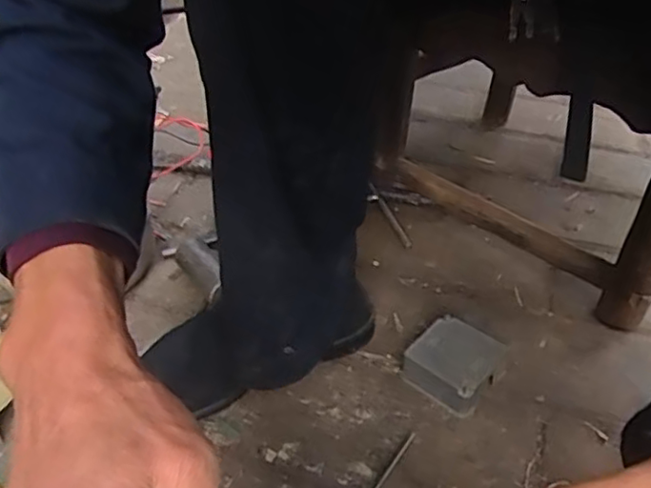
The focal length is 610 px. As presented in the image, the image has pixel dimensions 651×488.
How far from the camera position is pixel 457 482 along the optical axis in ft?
1.68

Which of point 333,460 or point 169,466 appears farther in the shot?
point 333,460

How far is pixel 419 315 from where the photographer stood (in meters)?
0.66

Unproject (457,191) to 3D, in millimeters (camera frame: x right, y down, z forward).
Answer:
(163, -65, 754)

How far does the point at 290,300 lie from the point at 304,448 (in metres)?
0.17

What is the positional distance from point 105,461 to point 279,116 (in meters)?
0.22

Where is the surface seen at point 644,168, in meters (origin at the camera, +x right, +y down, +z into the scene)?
(0.483, -0.115, 0.933)

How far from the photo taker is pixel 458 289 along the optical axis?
692mm

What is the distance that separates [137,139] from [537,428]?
423 millimetres

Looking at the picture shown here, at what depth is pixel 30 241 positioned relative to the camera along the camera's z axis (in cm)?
28.7

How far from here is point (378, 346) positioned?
2.059 feet

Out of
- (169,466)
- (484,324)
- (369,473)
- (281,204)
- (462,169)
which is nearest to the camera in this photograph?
(169,466)

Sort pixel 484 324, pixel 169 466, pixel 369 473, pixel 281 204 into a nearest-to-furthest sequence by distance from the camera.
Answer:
pixel 169 466 < pixel 281 204 < pixel 369 473 < pixel 484 324

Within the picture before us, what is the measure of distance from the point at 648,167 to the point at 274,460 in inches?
28.67

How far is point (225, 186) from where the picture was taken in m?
0.37

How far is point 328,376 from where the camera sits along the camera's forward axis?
1.966 feet

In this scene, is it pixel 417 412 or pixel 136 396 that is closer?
pixel 136 396

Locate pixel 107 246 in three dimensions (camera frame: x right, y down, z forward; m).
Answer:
(-0.107, 0.001, 0.298)

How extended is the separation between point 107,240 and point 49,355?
65 millimetres

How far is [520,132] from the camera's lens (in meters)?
0.98

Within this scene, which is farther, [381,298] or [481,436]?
[381,298]

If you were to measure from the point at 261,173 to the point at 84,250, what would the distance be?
0.381 feet

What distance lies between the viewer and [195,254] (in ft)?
2.23
